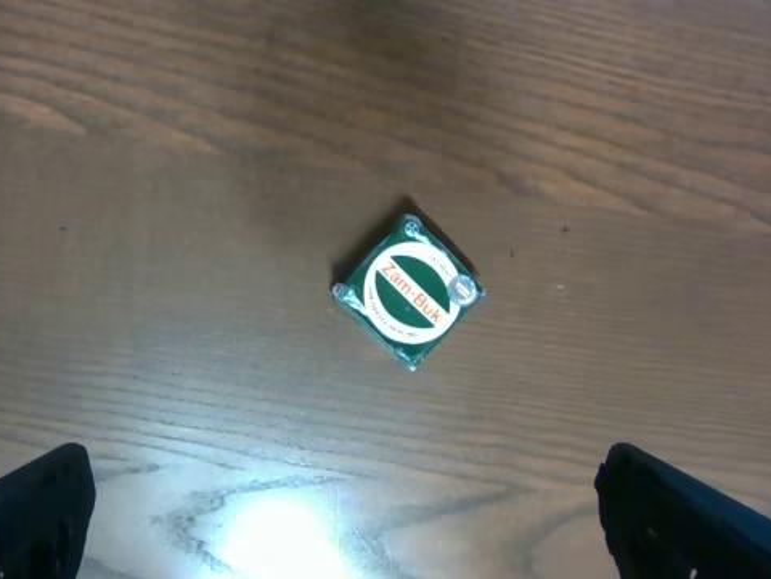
Need depth of the green Zam-Buk tin near 412,290 from the camera. Answer in centimeters.
29.1cm
How broad is the green Zam-Buk tin near 412,290 (centimeters)?
6.2cm
